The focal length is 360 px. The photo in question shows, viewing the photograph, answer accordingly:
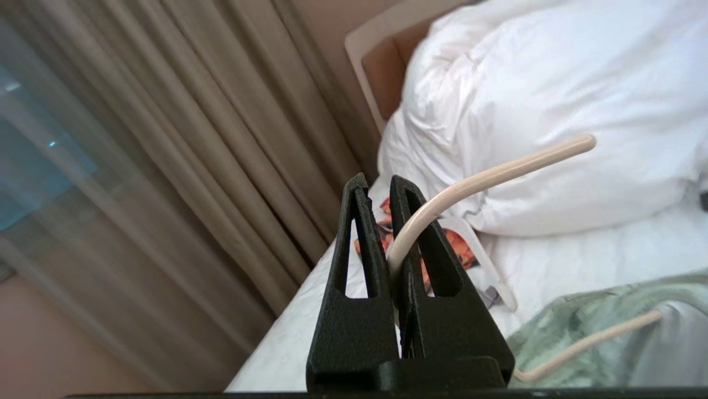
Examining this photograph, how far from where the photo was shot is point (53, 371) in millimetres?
1170

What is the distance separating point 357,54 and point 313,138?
0.560 metres

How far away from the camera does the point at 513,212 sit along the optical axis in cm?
81.5

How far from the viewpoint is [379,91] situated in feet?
4.996

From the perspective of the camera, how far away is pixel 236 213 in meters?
1.579

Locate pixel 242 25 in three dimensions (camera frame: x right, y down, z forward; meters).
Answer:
(-0.540, -0.831, 1.675)

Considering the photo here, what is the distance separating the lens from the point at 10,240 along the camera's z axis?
3.660 ft

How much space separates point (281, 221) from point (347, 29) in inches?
41.57

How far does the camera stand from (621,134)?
689 mm

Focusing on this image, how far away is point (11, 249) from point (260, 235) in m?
0.852

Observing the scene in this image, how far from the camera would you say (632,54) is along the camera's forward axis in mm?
714

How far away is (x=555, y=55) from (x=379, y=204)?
686mm

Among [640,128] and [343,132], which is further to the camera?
[343,132]

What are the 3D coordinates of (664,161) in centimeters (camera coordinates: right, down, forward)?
(60.1, -7.5, 67.7)

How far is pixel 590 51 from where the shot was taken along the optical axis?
2.462ft

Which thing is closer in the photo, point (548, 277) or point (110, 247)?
point (548, 277)

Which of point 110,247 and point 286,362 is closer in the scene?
point 286,362

